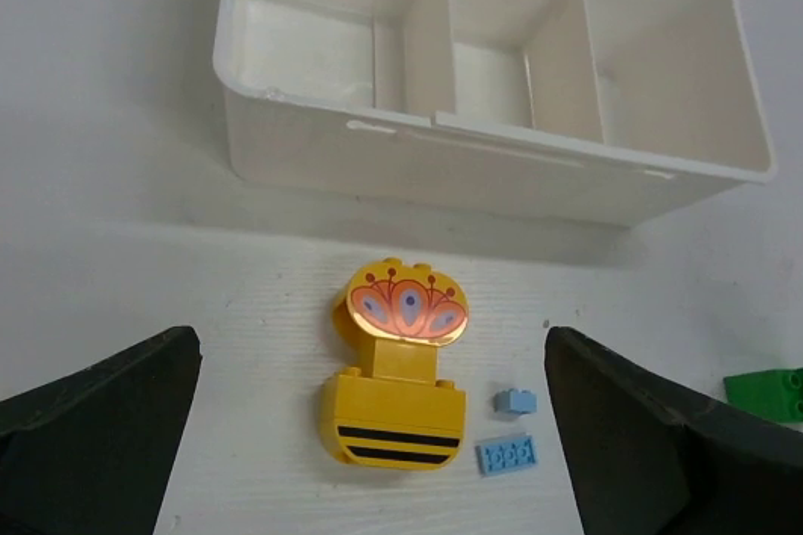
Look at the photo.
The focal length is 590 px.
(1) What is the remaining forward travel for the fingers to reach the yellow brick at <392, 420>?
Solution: Approx. 0.036 meters
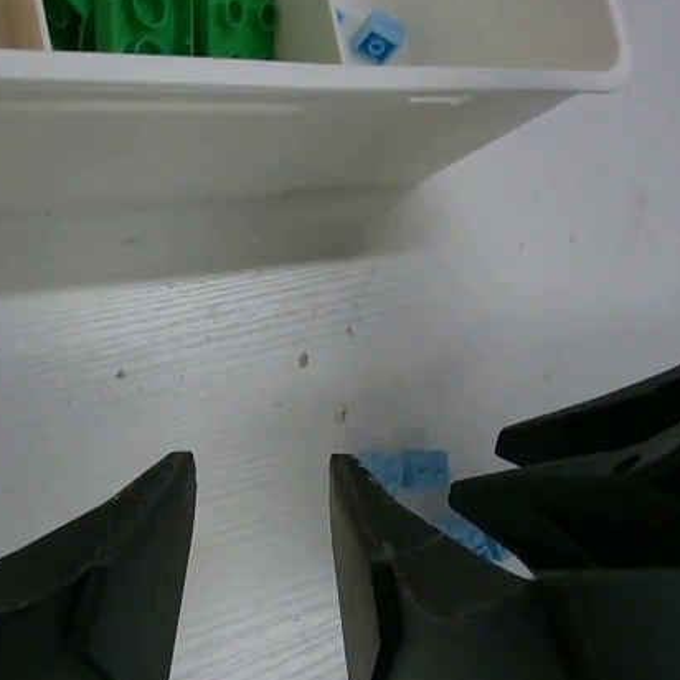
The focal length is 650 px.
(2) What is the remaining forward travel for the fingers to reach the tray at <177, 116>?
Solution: Approx. 0.078 meters
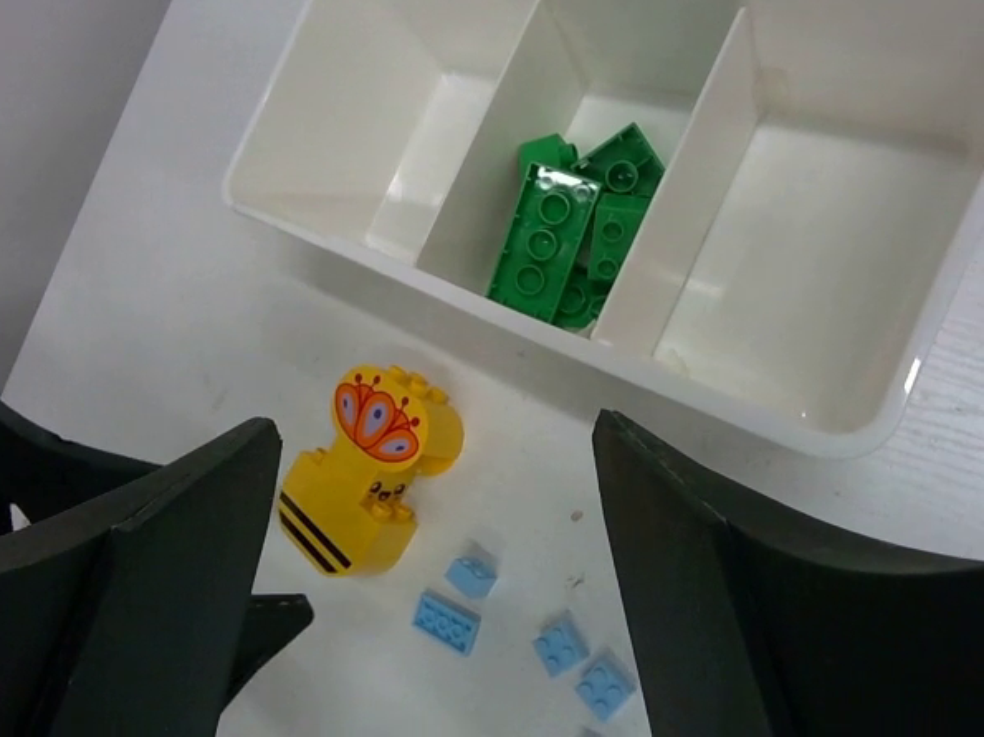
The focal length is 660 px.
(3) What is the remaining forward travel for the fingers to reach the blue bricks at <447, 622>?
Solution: Approx. 0.012 meters
